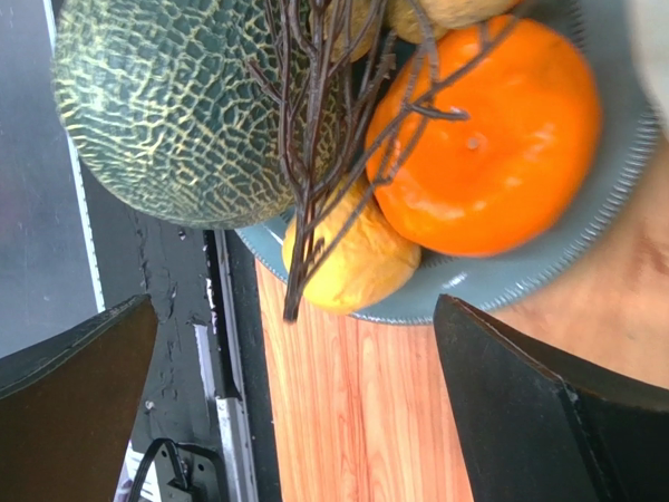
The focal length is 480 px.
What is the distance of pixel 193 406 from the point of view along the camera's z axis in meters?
0.356

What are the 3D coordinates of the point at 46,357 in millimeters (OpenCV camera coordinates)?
(-57, 21, 90)

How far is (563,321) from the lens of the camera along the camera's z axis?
22.5 cm

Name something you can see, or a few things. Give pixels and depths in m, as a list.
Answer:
- fake fruits [172,98]: 0.146 m

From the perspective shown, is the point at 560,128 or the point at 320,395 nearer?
the point at 560,128

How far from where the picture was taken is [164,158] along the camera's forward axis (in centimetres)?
15.6

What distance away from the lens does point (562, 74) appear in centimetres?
15.6

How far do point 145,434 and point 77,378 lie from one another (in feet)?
1.101

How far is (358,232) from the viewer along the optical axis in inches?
7.63

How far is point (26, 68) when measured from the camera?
361mm

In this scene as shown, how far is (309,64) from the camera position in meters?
0.148

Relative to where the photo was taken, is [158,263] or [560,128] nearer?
[560,128]

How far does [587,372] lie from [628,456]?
0.027 meters

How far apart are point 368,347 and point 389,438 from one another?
57 mm

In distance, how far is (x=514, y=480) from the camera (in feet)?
0.323

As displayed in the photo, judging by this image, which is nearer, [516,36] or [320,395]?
[516,36]

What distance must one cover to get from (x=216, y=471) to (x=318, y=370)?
130mm

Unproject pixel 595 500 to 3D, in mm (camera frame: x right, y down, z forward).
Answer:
(38, 36, 73)
